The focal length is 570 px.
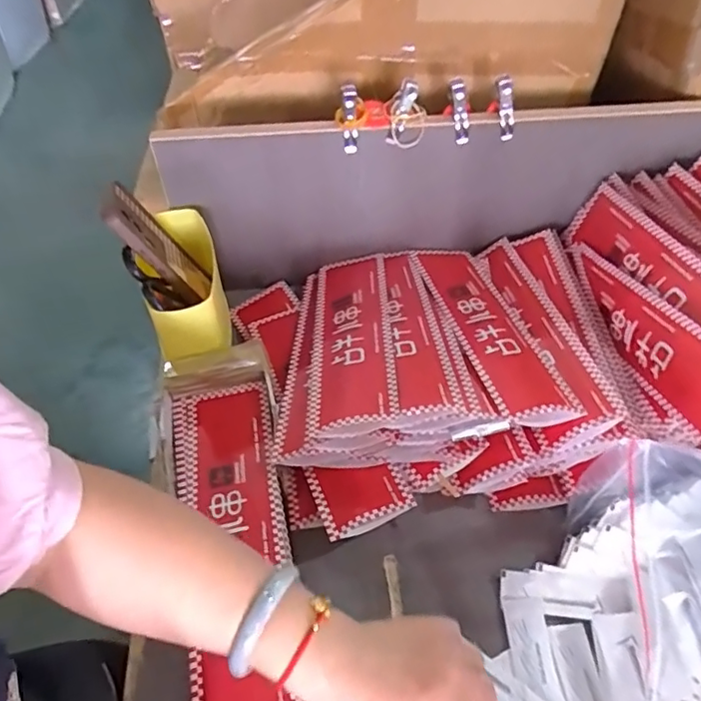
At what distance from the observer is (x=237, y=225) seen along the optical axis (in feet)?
2.097

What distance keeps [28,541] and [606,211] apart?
0.579m

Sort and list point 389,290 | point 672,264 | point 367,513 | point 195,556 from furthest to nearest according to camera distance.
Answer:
1. point 389,290
2. point 672,264
3. point 367,513
4. point 195,556

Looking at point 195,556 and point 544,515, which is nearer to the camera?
point 195,556

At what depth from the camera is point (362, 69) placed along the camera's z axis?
0.595 m

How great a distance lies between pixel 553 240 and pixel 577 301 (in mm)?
104

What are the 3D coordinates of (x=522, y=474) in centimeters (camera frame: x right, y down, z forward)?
(14.5, 10.5, 48.4)

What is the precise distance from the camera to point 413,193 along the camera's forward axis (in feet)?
2.033

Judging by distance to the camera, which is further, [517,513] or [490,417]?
[517,513]

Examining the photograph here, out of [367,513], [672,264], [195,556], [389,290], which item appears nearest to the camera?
[195,556]

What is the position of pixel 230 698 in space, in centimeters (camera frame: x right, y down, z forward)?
(-8.0, 23.0, 38.0)

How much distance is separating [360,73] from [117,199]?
280 millimetres

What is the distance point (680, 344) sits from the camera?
45.2cm

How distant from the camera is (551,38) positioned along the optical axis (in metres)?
0.583

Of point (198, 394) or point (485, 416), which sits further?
point (198, 394)

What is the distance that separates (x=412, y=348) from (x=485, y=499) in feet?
0.496

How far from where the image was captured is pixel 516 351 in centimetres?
51.9

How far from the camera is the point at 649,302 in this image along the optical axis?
19.64 inches

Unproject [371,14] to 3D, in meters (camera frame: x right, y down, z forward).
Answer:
(0.021, -0.330, 0.564)

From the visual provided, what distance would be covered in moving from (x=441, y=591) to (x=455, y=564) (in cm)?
2.5

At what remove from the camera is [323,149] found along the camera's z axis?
565 mm

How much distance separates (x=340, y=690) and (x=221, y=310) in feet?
1.074

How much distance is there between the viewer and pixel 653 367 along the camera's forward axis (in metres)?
0.476
